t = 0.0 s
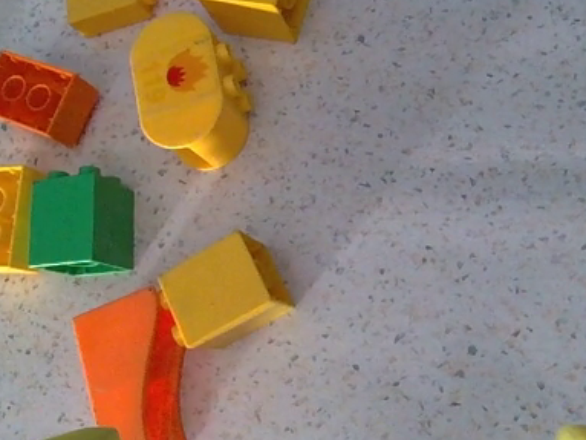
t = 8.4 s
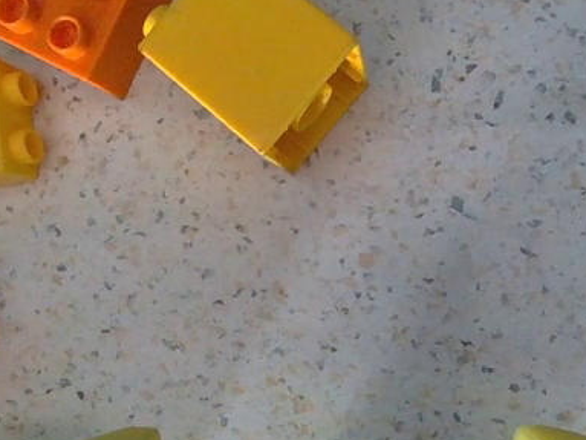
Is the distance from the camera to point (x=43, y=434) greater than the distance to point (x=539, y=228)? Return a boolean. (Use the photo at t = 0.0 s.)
True

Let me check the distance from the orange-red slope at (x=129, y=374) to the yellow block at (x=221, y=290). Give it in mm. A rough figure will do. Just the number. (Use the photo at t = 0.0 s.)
49

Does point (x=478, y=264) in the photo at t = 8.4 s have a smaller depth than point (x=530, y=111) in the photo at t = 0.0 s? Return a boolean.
True

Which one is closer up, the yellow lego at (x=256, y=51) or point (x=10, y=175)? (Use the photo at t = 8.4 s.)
yellow lego at (x=256, y=51)

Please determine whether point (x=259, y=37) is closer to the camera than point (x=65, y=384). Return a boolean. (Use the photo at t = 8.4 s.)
True

